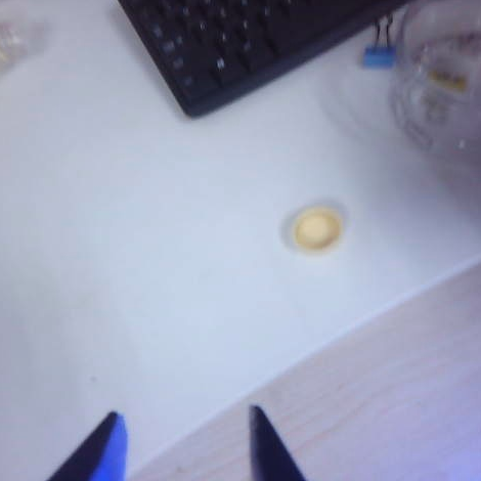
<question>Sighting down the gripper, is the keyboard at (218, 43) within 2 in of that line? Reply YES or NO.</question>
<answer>YES</answer>
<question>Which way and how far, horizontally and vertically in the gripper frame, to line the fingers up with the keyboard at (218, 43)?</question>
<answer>0.5 cm to the left and 3.5 cm up</answer>
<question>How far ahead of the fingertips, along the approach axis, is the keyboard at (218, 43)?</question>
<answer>32.5 cm</answer>
